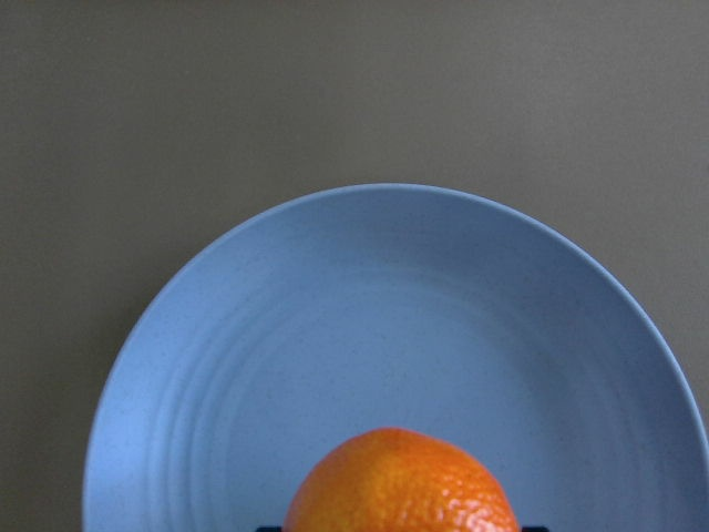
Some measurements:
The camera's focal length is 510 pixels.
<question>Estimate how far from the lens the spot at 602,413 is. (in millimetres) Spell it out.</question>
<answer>One hundred ninety-eight millimetres.</answer>
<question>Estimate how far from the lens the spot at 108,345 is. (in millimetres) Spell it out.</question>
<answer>Two hundred thirty millimetres.</answer>
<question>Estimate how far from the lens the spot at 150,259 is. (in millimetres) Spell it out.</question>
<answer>Two hundred thirty-six millimetres.</answer>
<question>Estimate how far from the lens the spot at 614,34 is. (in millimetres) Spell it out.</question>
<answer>Two hundred forty millimetres.</answer>
